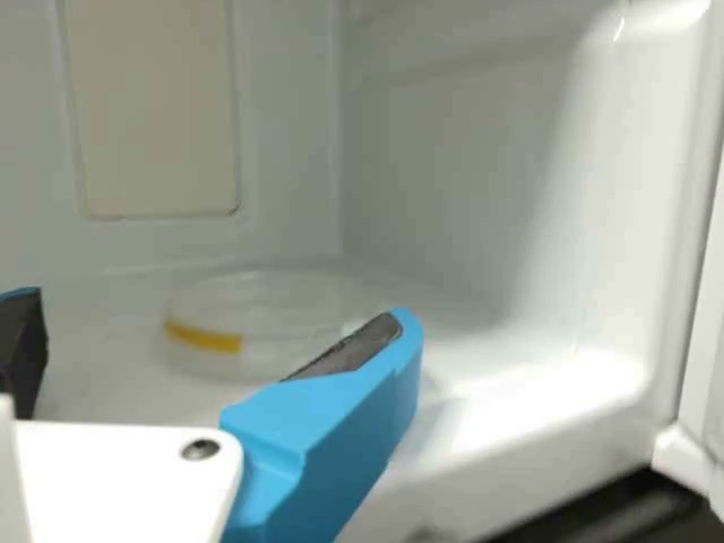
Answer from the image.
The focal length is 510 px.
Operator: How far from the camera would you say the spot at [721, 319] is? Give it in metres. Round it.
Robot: Roughly 0.18 m from the viewpoint.
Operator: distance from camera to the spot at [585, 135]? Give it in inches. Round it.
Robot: About 8 in.
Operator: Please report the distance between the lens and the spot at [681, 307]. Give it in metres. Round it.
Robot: Its depth is about 0.20 m.
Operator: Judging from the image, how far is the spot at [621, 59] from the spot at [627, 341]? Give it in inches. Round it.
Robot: Looks like 4 in.
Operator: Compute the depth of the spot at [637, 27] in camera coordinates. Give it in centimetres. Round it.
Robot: 19 cm from the camera.
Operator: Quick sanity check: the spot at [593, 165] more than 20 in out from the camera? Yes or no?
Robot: No.
